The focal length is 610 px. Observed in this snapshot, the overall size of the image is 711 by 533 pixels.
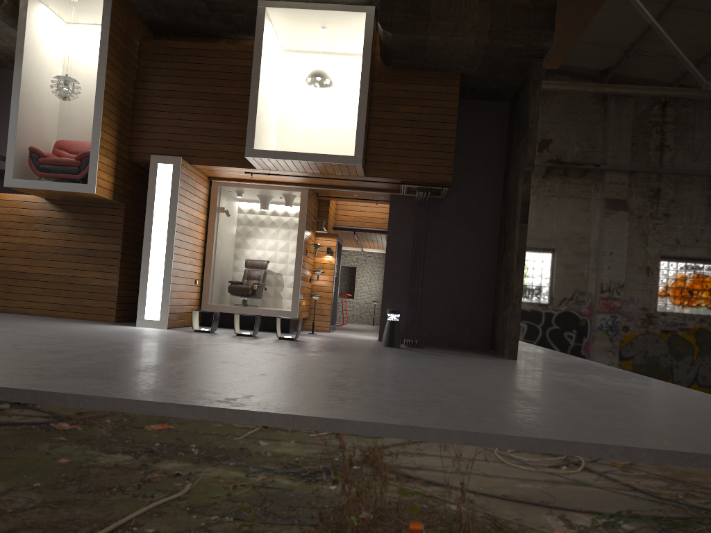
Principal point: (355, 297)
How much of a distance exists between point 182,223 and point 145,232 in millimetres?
698

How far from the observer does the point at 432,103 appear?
36.7 feet

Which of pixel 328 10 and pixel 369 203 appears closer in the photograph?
pixel 328 10

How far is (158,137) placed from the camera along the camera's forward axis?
37.7ft

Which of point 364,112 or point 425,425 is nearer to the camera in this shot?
point 425,425

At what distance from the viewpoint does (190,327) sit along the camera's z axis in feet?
39.7

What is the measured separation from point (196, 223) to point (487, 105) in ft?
20.8

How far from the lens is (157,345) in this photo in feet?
25.8

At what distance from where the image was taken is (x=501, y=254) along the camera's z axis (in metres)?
12.0

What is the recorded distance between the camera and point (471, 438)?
154 inches

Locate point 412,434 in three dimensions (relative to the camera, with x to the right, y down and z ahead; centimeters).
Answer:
(37, 88, 394)

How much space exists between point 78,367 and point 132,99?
25.3 feet

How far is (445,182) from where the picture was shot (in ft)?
36.7

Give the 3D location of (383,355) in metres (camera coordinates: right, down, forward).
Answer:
(0.42, 0.87, 9.16)

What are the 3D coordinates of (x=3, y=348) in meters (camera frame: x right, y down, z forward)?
(-3.54, 0.52, 6.19)

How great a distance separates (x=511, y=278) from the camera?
35.4ft

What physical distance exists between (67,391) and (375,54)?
9036mm

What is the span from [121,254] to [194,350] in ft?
16.0

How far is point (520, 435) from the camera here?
392cm

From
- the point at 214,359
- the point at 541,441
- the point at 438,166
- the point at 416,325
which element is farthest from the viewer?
the point at 416,325

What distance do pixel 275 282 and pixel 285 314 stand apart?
1.90 m

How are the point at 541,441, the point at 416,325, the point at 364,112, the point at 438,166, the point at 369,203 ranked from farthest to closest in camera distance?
the point at 369,203, the point at 416,325, the point at 438,166, the point at 364,112, the point at 541,441

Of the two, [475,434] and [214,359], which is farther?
[214,359]
